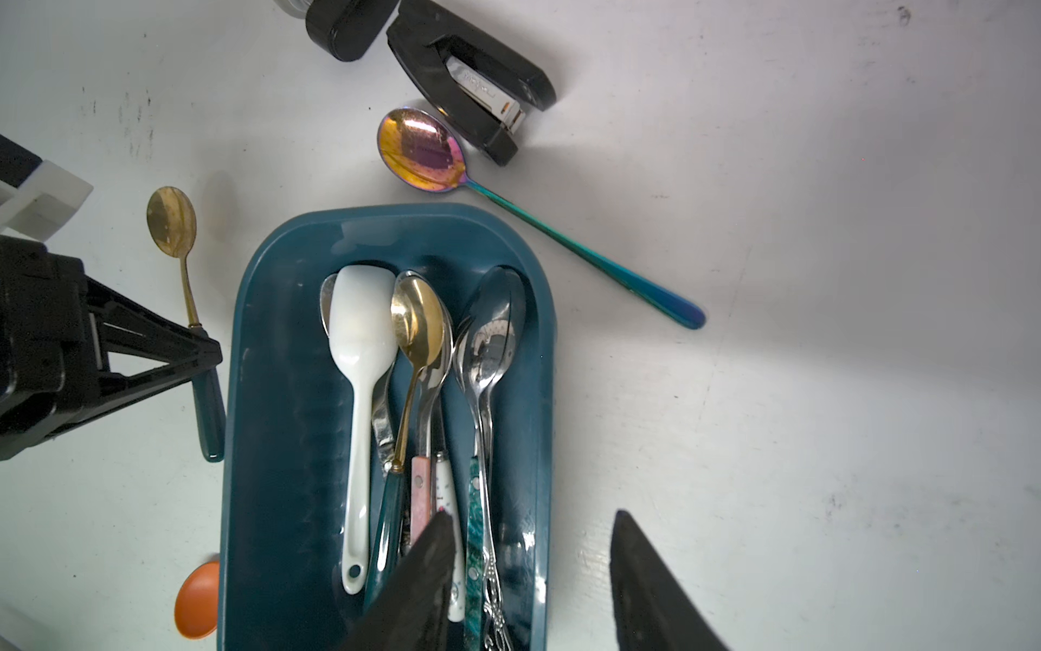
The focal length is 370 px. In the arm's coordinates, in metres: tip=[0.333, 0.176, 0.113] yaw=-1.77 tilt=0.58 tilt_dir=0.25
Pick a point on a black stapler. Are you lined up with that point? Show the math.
Black stapler: pixel (428, 34)
Going straight down, the gripper lands at: (574, 435)
Error right in the image ≈ -0.076 m
Error up in the image ≈ 0.203 m
Image right, in the arm's axes = (cos(yaw), sin(yaw)) = (cos(-1.77), sin(-1.77)) = (-0.198, -0.980)
Image up, in the arm's axes = (-sin(yaw), cos(yaw)) = (0.980, -0.198)
Move = error right * image right + error up * image up = -0.076 * (-0.198, -0.980) + 0.203 * (0.980, -0.198) = (0.214, 0.034) m
Goal = tip + move = (0.333, 0.176) + (0.214, 0.034) = (0.547, 0.210) m
Distance to move = sqrt(0.214^2 + 0.034^2) = 0.217 m
Lined up (within 0.02 m)? 0.217 >= 0.02, so no
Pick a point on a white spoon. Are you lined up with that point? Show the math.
White spoon: pixel (363, 344)
Going straight down, the gripper lands at: (574, 435)
Error right in the image ≈ -0.117 m
Error up in the image ≈ 0.046 m
Image right, in the arm's axes = (cos(yaw), sin(yaw)) = (cos(-1.77), sin(-1.77)) = (-0.198, -0.980)
Image up, in the arm's axes = (-sin(yaw), cos(yaw)) = (0.980, -0.198)
Move = error right * image right + error up * image up = -0.117 * (-0.198, -0.980) + 0.046 * (0.980, -0.198) = (0.068, 0.106) m
Goal = tip + move = (0.333, 0.176) + (0.068, 0.106) = (0.401, 0.282) m
Distance to move = sqrt(0.068^2 + 0.106^2) = 0.126 m
Lined up (within 0.02 m)? 0.126 >= 0.02, so no
